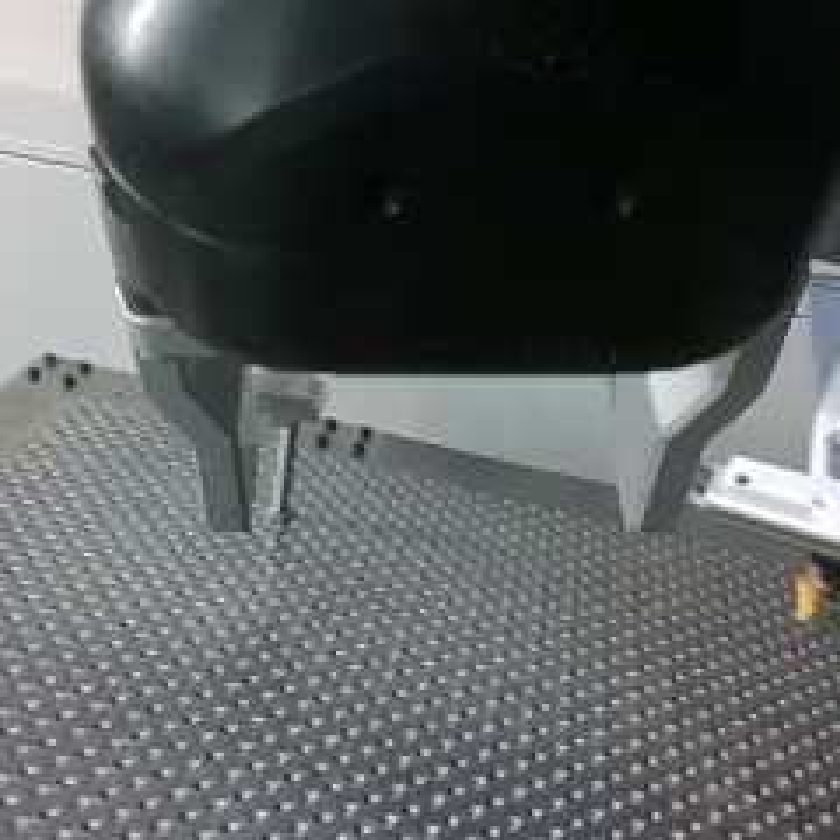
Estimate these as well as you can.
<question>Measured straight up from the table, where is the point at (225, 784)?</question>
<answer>0.0 cm</answer>
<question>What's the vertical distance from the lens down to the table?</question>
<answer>39.6 cm</answer>
